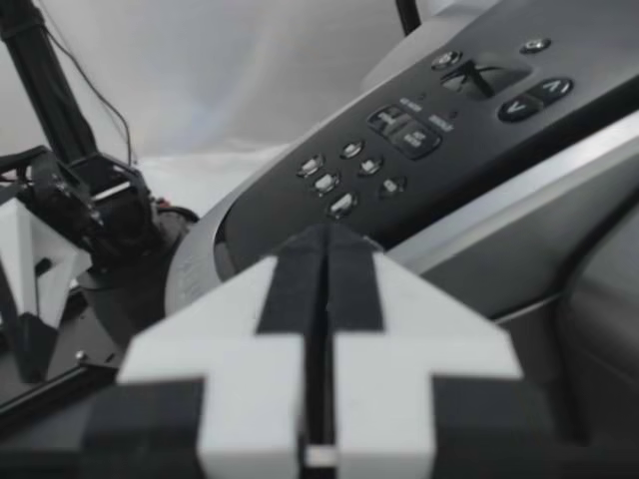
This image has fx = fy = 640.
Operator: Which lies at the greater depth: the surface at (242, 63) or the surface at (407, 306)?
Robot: The surface at (242, 63)
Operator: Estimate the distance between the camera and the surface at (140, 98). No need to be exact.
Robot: ~36 inches
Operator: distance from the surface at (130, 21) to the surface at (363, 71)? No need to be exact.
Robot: ~12 inches
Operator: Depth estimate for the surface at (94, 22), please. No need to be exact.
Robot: ~33 inches
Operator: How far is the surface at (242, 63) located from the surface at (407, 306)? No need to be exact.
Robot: ~32 inches
